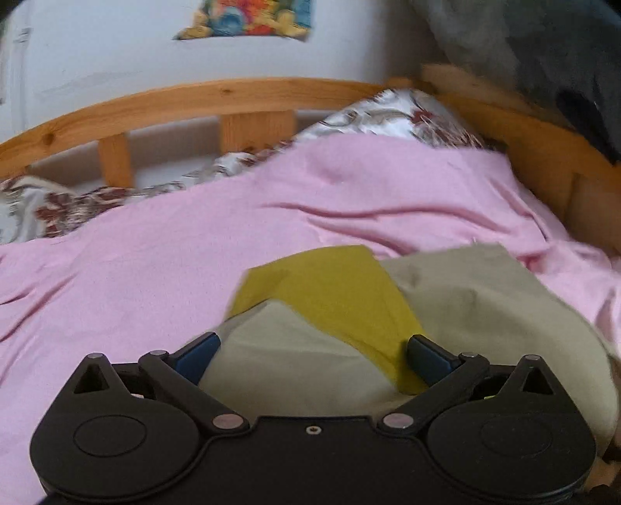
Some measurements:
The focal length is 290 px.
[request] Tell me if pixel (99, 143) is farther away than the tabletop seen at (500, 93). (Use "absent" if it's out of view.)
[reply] absent
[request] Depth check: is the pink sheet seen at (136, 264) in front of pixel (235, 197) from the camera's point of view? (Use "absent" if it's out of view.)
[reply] Yep.
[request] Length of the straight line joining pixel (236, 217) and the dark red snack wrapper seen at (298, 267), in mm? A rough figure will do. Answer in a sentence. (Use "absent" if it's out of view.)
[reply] absent
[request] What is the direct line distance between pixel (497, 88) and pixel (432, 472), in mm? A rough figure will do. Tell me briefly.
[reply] approx 488 millimetres
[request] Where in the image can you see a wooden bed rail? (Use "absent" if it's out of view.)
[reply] (232, 93)
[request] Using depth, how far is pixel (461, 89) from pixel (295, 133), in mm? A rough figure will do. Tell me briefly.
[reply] ~317 millimetres
